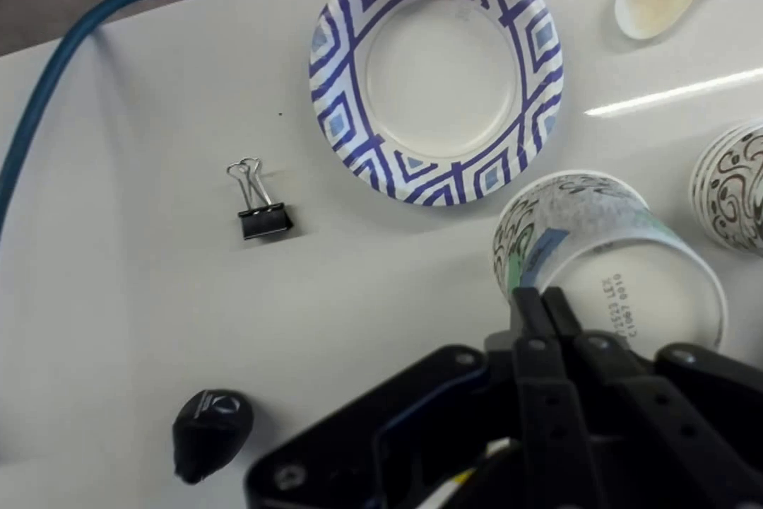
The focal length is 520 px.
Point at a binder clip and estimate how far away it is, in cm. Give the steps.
Location: (265, 220)
Endpoints: (249, 158), (269, 234)
Size in the image = sqrt((269 - 249)^2 + (234 - 158)^2) = 79 px
Real size ≈ 5.5 cm
Depth = focal length * real size / size in the image = 520 * 5.5 / 79 = 36.2 cm
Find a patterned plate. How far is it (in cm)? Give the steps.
Location: (435, 71)
Endpoints: (314, 102), (559, 102)
Size in the image = 559 - 314 = 245 px
Real size ≈ 14.7 cm
Depth = focal length * real size / size in the image = 520 * 14.7 / 245 = 31.2 cm
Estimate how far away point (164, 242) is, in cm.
38.6
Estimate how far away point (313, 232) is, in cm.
37.8
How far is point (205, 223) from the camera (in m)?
0.379
